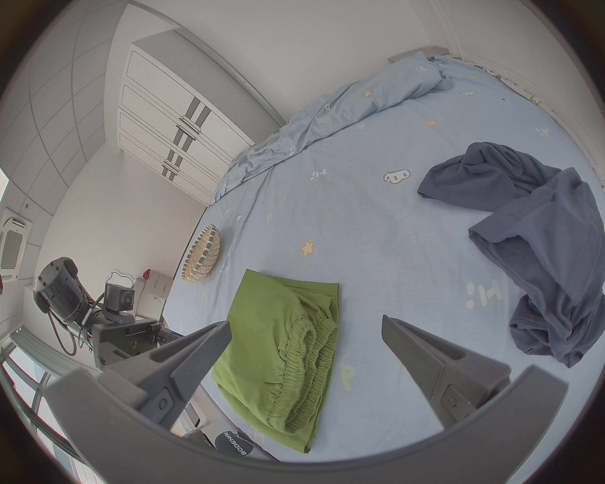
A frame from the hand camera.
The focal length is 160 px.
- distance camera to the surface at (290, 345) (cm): 20.6
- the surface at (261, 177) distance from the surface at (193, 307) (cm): 67.1
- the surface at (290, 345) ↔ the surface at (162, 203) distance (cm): 349.2
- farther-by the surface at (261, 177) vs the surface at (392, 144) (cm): 42.6
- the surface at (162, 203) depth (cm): 241.5
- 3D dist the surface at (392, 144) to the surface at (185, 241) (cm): 358.6
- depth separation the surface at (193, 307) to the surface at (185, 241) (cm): 225.3
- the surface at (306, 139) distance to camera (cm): 58.6
